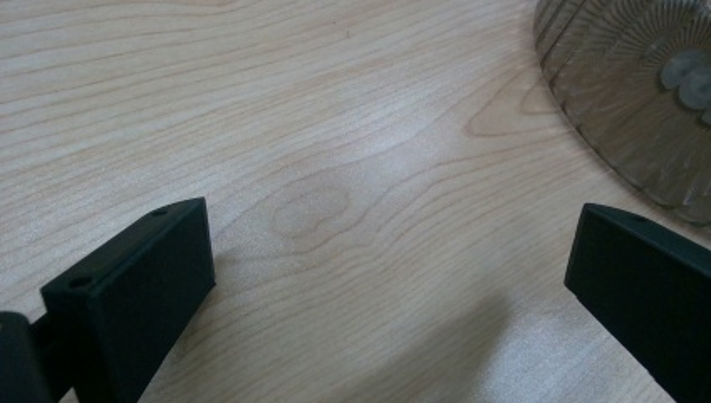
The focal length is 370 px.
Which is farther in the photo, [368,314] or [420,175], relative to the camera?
[420,175]

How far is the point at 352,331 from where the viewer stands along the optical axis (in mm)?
97

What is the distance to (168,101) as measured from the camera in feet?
0.391

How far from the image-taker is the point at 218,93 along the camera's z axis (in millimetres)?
124

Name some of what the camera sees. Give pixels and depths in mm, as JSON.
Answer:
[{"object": "bin wall", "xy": [638, 91], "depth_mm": 120}]

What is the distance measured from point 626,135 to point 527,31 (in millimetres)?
70

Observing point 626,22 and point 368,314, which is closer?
point 368,314

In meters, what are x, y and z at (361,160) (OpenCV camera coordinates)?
(0.002, -0.014, 0.121)

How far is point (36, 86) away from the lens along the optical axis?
11.4 centimetres

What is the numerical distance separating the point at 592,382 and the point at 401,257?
62 millimetres

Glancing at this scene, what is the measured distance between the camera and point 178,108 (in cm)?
11.9

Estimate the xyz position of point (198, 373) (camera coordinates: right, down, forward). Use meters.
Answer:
(-0.038, 0.041, 0.087)

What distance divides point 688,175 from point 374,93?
10.8 centimetres

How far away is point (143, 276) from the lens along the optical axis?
2.44 inches

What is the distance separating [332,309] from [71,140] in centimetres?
9.2

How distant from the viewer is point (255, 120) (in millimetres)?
121

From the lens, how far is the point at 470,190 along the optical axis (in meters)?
0.122

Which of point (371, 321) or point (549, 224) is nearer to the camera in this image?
point (371, 321)
